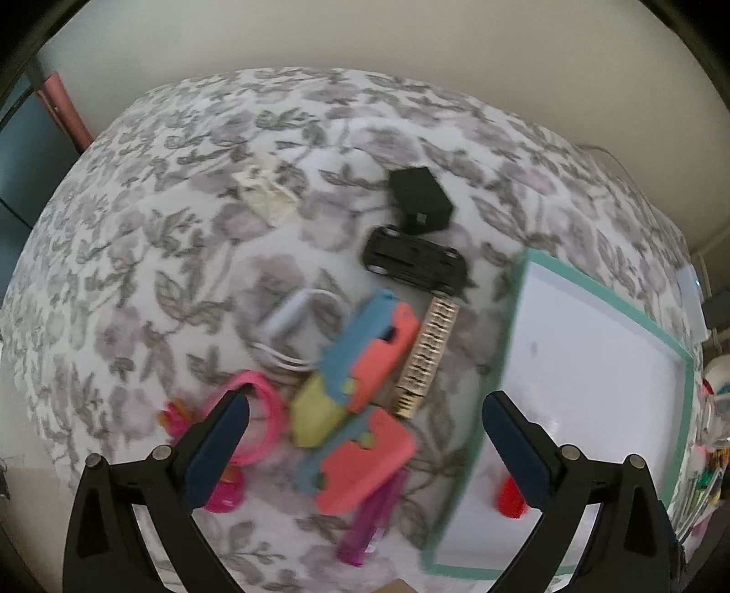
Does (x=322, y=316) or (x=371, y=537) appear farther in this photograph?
(x=322, y=316)

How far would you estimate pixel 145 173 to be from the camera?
23.9cm

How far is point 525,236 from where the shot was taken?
0.661 feet

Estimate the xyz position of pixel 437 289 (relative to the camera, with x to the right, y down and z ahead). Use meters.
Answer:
(0.045, -0.014, 0.166)

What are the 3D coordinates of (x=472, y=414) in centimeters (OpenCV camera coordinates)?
(7.0, 6.6, 16.2)

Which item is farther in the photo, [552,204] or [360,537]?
[552,204]

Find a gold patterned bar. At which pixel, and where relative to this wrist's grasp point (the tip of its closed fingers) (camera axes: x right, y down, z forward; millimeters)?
[429, 353], offset (40, -10, 37)

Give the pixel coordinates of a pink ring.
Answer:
(264, 410)

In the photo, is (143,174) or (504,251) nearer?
(504,251)

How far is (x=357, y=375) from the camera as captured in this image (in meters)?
0.15

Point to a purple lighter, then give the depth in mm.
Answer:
[369, 524], 130 mm

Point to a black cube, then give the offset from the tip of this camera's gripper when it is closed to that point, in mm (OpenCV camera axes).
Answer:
(419, 198), offset (39, -114, 49)

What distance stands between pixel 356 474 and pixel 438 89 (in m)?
0.42

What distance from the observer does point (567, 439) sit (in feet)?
0.49

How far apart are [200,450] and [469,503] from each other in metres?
0.16

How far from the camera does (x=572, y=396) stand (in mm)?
159

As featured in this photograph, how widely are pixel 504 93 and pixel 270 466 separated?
0.52 metres

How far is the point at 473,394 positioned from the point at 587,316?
0.12m

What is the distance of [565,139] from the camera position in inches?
9.95

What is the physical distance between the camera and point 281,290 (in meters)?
0.19

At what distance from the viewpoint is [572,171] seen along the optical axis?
0.23 meters

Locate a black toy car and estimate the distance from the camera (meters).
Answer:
(414, 262), 0.168 meters
